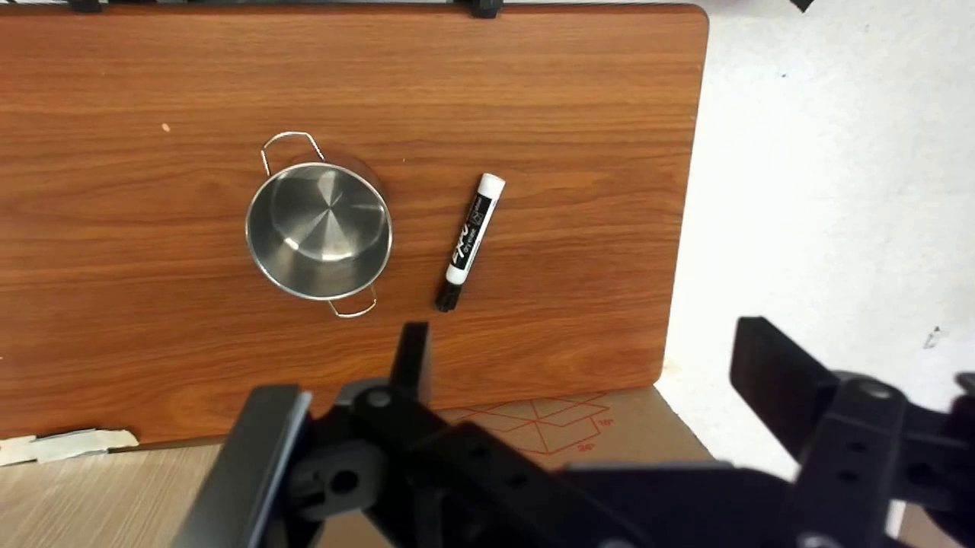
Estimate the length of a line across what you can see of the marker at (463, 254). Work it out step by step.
Actual size ~ 12.3 cm
Edge pixels: (441, 311), (495, 176)
Size in pixels = sqrt((495 - 441)**2 + (311 - 176)**2) = 145 px
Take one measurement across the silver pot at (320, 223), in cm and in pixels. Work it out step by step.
Actual size ~ 10.5 cm
Edge pixels: (304, 297), (334, 162)
Size in pixels = sqrt((334 - 304)**2 + (297 - 162)**2) = 138 px
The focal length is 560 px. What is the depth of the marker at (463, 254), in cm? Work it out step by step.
Depth = focal length * actual size / size in pixels = 560 * 12.3 / 145 = 47.5 cm
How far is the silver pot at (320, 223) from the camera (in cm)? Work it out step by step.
Depth = focal length * actual size / size in pixels = 560 * 10.5 / 138 = 42.6 cm
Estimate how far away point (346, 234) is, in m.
0.440
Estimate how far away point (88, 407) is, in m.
0.460
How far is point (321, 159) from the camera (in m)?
0.418
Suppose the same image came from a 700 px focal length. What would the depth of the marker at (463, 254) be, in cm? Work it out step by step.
Depth = focal length * actual size / size in pixels = 700 * 12.3 / 145 = 59.4 cm
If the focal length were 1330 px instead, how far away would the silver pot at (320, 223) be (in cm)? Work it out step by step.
Depth = focal length * actual size / size in pixels = 1330 * 10.5 / 138 = 101.2 cm
